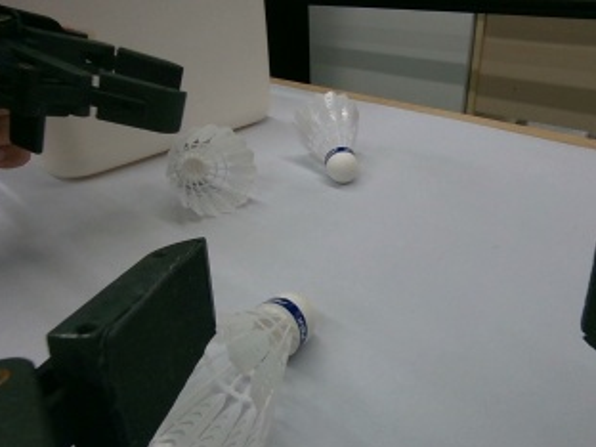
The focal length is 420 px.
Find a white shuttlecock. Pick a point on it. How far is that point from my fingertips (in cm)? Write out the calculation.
Where the fingertips would meet: pixel (393, 253), depth ≈ 11.2 cm
White shuttlecock: pixel (211, 165), depth ≈ 29.4 cm
Forward = object depth - fingertip depth = 29.4 - 11.2 = 18.2 cm
Right of the fingertips ≈ -11.5 cm
Down from the fingertips ≈ -5.1 cm
Straight-line distance = √(forward² + right² + down²) = √(18.2² + (-11.5)² + (-5.1)²) = 22.1 cm
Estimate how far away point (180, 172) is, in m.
0.28
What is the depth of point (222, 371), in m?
0.14
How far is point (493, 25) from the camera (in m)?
1.36
